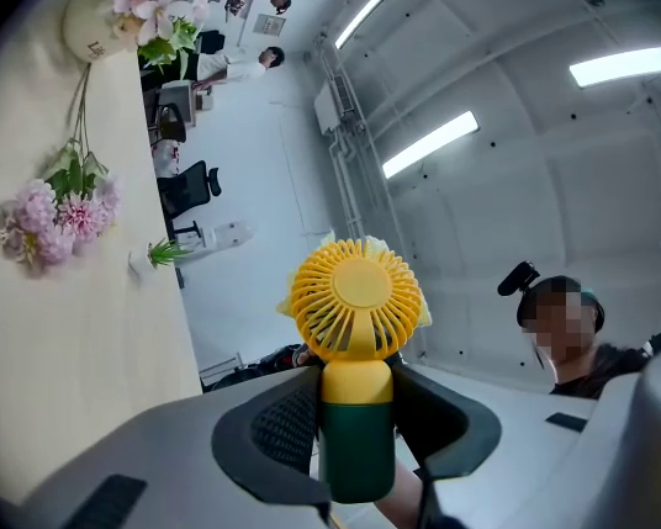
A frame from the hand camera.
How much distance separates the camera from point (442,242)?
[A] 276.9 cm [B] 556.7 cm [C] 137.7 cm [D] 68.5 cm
A
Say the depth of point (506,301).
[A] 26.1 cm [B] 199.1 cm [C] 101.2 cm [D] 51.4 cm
B
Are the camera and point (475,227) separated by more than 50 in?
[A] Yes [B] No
A
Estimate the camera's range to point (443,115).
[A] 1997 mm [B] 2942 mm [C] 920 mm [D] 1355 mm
A
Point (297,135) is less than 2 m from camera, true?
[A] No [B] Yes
A
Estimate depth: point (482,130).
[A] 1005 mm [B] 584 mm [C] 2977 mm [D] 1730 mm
D
